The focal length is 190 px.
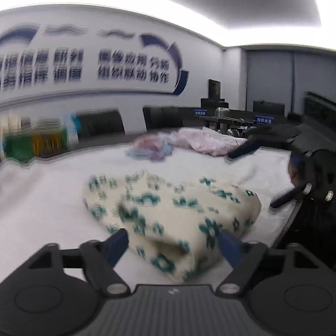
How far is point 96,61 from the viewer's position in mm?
2457

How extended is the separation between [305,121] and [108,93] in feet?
9.720

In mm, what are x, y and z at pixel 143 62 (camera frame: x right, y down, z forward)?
(-434, -1836, 2972)

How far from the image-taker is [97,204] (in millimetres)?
305

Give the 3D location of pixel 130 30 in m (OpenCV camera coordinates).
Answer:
(-0.646, -2.358, 2.610)

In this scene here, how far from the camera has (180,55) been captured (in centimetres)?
341.1

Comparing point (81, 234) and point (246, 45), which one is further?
point (246, 45)

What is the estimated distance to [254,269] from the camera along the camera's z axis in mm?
65

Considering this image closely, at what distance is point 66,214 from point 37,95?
2.597m

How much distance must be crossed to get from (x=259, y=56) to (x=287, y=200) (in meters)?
5.012

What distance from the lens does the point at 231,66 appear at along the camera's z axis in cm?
412.7

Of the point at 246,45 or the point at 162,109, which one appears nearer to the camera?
the point at 162,109

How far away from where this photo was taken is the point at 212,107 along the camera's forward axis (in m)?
3.285

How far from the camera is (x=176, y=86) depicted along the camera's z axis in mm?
3563

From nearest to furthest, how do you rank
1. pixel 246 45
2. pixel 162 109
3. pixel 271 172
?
1. pixel 271 172
2. pixel 162 109
3. pixel 246 45

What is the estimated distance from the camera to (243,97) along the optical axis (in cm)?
431.5

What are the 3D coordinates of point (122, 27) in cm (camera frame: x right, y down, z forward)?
(-76.0, -235.6, 251.2)

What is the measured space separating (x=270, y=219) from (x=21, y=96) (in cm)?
286.2

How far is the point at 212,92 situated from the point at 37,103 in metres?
3.616

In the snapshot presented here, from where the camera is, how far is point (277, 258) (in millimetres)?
73

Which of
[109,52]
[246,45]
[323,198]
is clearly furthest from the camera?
[246,45]

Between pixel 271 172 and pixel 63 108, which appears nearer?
pixel 271 172

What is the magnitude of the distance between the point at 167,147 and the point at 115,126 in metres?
1.376
